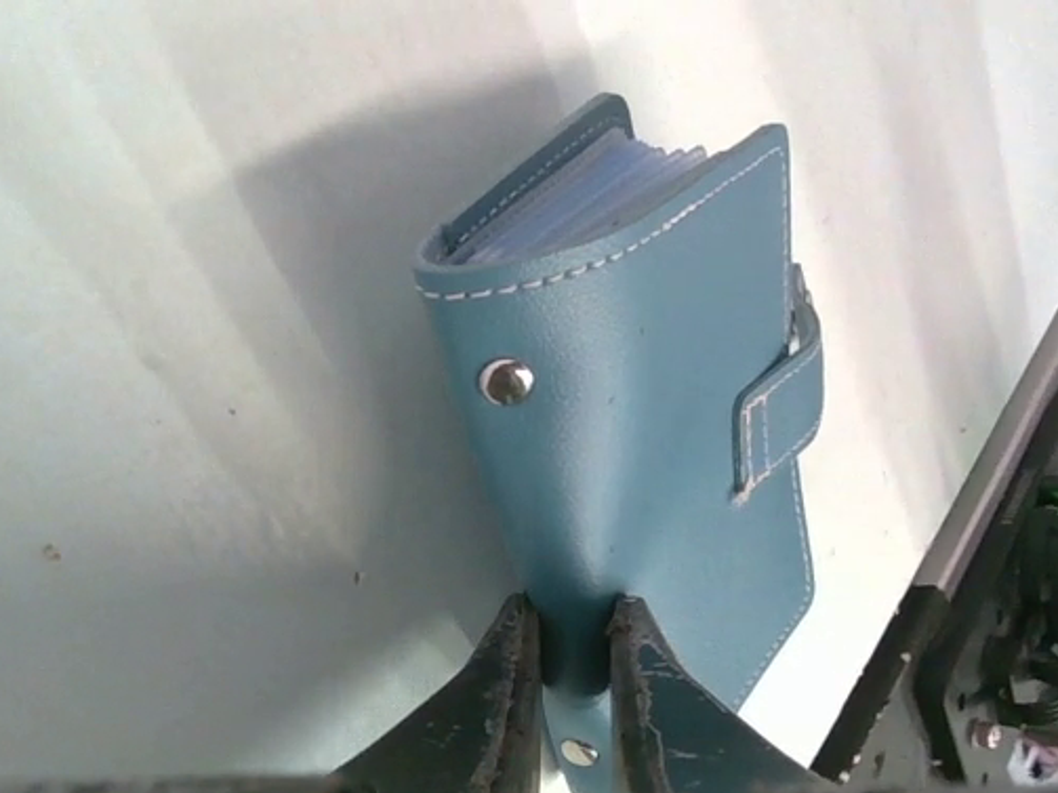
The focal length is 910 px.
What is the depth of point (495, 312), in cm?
11.0
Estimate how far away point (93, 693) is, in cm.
11.1
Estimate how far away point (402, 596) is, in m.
0.144
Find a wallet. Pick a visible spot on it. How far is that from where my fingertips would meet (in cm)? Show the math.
Where the fingertips would meet: pixel (577, 616), depth ~ 14.9 cm
Wallet: pixel (611, 282), depth ~ 11.5 cm
Ahead = object depth - fingertip depth = 11.5 - 14.9 = -3.4 cm
Right of the fingertips ~ 0.5 cm
Down from the fingertips ~ -4.7 cm
Distance = sqrt(ahead**2 + right**2 + down**2) = sqrt((-3.4)**2 + 0.5**2 + (-4.7)**2) = 5.8 cm
